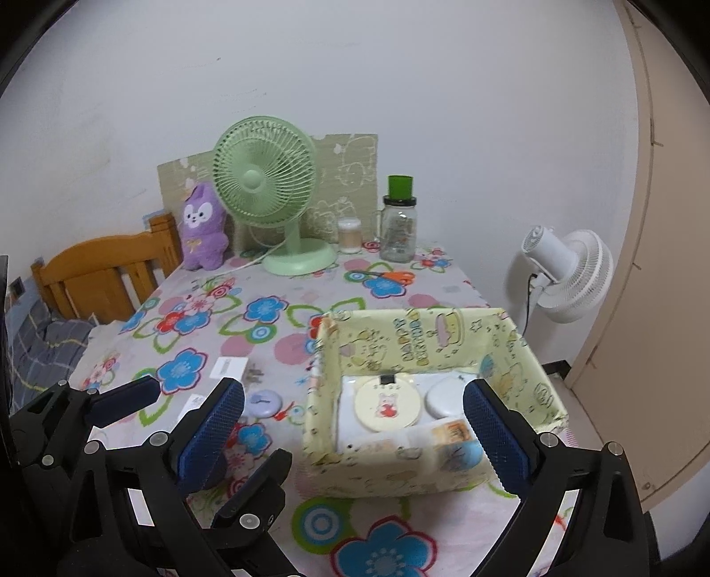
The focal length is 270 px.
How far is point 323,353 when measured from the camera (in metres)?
0.228

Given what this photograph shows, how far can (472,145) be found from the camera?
57.5 centimetres

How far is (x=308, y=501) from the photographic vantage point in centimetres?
19.6

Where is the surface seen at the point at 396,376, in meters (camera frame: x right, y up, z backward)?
(0.049, -0.082, -0.302)

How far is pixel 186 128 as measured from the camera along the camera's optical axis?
50.1 centimetres

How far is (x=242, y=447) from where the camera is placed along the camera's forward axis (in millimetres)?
241

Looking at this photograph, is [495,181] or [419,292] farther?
[495,181]

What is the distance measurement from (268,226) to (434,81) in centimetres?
53.6

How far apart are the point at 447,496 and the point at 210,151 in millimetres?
804

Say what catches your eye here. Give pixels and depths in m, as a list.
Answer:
- white fan (567, 270): 0.562 m
- white plug adapter (231, 368): 0.307 m
- white case (446, 397): 0.260 m
- yellow patterned box (425, 337): 0.280 m
- lilac round disc (263, 403): 0.281 m
- green desk fan (266, 173): 0.404 m

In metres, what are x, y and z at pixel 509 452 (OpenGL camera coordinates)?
(0.049, -0.046, -0.066)

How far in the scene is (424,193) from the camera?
64.7 centimetres

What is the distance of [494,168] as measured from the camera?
60.6 cm

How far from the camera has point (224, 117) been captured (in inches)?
19.89

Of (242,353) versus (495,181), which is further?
(495,181)

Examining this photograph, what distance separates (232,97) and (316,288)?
1.723 ft

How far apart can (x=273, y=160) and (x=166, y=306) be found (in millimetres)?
359

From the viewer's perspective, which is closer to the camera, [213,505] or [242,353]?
[213,505]
